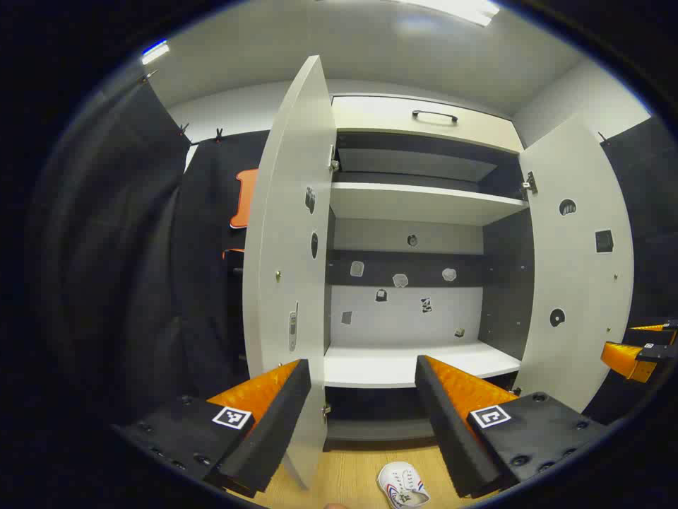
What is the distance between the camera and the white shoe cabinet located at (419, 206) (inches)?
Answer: ~21.4 inches.
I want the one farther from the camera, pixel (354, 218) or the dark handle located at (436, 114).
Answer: Pixel (354, 218).
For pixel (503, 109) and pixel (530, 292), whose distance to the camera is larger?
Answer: Pixel (503, 109).
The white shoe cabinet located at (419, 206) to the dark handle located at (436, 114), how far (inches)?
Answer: ~12.2 inches.
